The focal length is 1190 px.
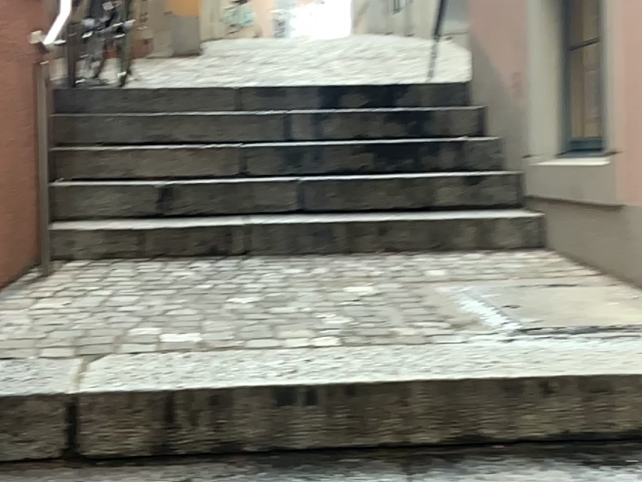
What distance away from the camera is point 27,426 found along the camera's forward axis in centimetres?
259

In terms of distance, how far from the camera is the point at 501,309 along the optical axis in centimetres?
360

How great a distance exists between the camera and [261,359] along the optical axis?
2.84 metres

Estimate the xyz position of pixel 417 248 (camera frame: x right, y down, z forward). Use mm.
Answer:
(405, 28, 4985)

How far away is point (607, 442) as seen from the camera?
108 inches

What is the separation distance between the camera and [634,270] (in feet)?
12.9

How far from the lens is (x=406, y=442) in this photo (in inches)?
106

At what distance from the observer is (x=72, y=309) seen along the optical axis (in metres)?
3.57

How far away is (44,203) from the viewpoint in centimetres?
454

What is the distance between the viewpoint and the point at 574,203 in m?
4.74
